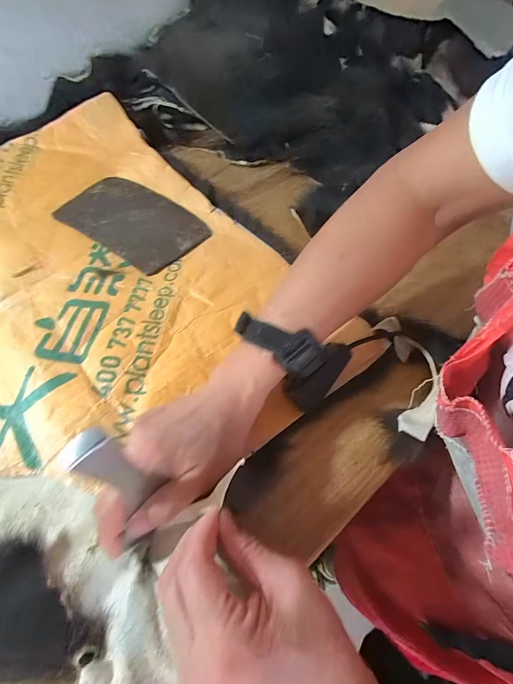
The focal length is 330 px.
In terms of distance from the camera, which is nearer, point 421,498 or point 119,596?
point 119,596

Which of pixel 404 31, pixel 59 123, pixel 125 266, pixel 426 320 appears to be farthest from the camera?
pixel 404 31

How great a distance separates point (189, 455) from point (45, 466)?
14.2 cm

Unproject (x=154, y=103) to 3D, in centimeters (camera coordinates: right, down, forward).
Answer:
(-17.5, -40.8, 56.4)

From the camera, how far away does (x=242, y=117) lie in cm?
54.4

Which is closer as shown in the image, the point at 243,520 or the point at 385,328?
the point at 243,520

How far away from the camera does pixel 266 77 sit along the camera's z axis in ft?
1.720

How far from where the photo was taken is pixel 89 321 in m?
0.363

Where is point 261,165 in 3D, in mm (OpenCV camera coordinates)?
(8, -301, 562)

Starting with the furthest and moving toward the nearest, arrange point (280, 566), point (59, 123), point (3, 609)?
point (59, 123)
point (3, 609)
point (280, 566)

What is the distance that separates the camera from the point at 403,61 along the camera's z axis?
585 mm

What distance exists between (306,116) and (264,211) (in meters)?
0.195

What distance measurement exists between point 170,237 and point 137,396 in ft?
0.760

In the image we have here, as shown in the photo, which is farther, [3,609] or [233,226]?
[233,226]

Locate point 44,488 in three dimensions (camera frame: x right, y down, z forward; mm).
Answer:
(-175, 120, 277)

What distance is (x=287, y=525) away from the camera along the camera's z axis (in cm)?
27.2

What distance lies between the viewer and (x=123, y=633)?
0.215 m

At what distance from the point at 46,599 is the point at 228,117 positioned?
25.56 inches

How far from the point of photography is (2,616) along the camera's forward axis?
221 millimetres

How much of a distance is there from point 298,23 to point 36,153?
48.9 centimetres

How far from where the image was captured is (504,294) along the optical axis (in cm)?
23.9

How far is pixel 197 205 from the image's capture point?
1.572ft

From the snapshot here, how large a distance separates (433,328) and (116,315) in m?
0.351
